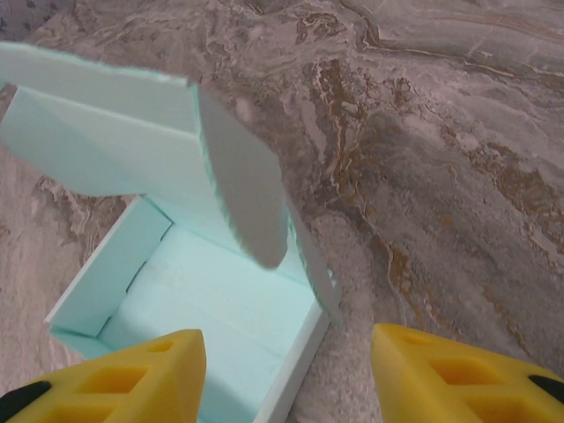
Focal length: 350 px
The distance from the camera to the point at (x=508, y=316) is 7.3 inches.
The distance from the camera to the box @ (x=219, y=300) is 9.2 inches.
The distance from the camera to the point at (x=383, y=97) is 11.0 inches.
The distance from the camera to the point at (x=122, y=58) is 16.3 inches.
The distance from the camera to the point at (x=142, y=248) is 10.1 inches.
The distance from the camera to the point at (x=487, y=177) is 8.8 inches.
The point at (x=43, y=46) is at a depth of 19.3 inches.
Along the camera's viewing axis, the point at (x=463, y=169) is 9.1 inches out.
